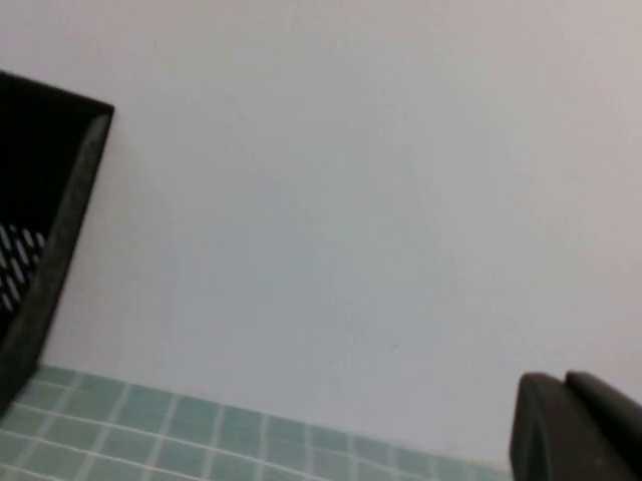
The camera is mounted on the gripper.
Question: The holder at <51, 252> — depth in cm? Return JSON.
Answer: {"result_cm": 40.8}

Question: Estimate the true distance between the spot at <124, 385> and the holder at <51, 252>. Use cm. Return JSON.
Answer: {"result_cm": 17.6}

Question: How far from the spot at <601, 99> is the spot at <176, 186> in cm? Return JSON.
Answer: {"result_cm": 35.3}

Question: Work out how far the spot at <176, 186> is from the camera's viewpoint. Use cm. Return JSON.
Answer: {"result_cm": 48.7}

Question: I need the actual distance from the spot at <137, 400> to the spot at <139, 305>, not the on-screen one. Use cm. Return JSON.
Answer: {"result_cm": 8.4}

Question: At what distance from the camera does the spot at <137, 400> appear in cm? Return JSON.
Answer: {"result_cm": 52.6}

Question: Out of the spot at <124, 385> and the spot at <295, 57>, which one is the farther away? Return JSON.
Answer: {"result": "spot at <124, 385>"}

Question: What's the distance between the spot at <295, 57> and the spot at <311, 83> in cm? Return JSON.
Answer: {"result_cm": 2.3}

